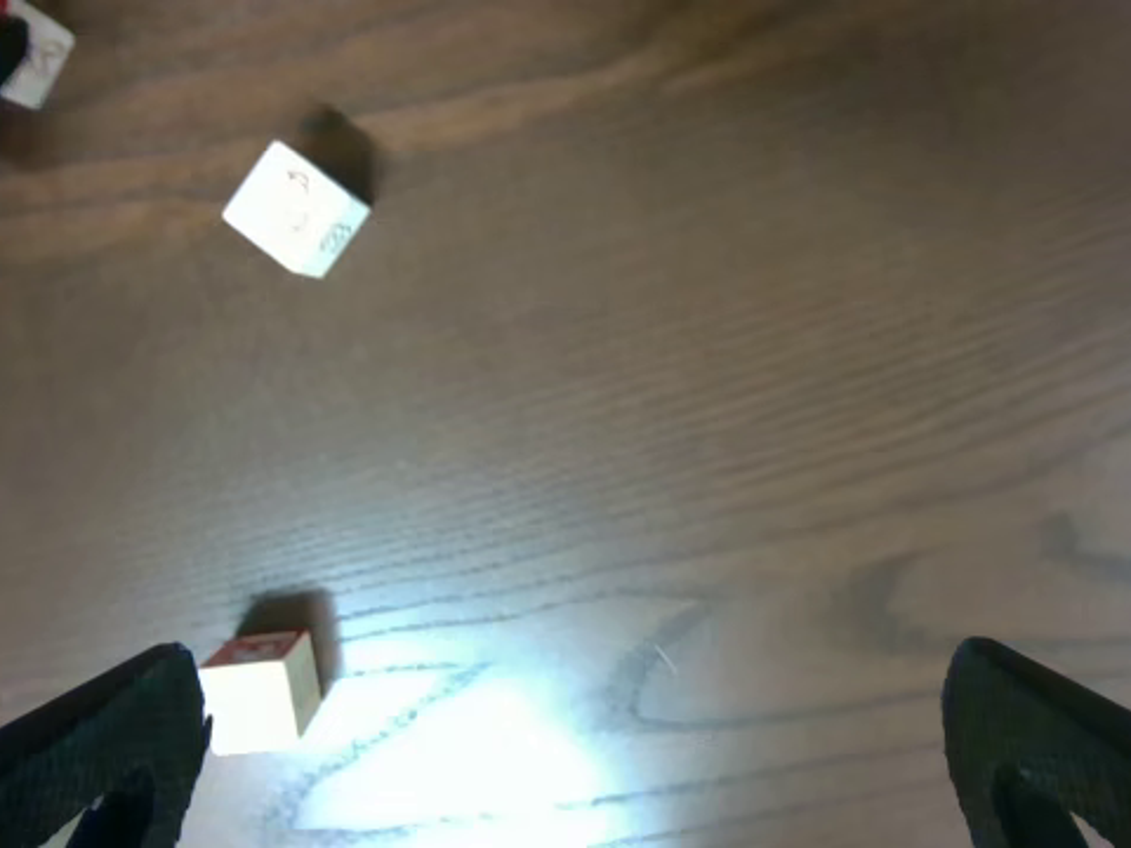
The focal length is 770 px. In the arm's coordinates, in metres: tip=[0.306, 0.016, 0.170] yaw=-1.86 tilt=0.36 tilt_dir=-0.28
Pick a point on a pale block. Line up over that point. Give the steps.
Pale block: at (262, 686)
Spot straight below the gripper: (565, 481)
Gap right in the image ≈ -0.101 m
Gap up in the image ≈ -0.065 m
Image right, in the arm's axes = (cos(yaw), sin(yaw)) = (cos(-1.86), sin(-1.86)) = (-0.285, -0.958)
Image up, in the arm's axes = (-sin(yaw), cos(yaw)) = (0.958, -0.285)
Move = gap right × image right + gap up × image up = -0.101 × (-0.285, -0.958) + (-0.065) × (0.958, -0.285) = (-0.033, 0.115) m
New position = tip + move = (0.306, 0.016) + (-0.033, 0.115) = (0.273, 0.131) m
Distance to move = √((-0.033)² + 0.115²) = 0.120 m
Lined up before the move (within 0.02 m)? 0.120 ≥ 0.02, so no
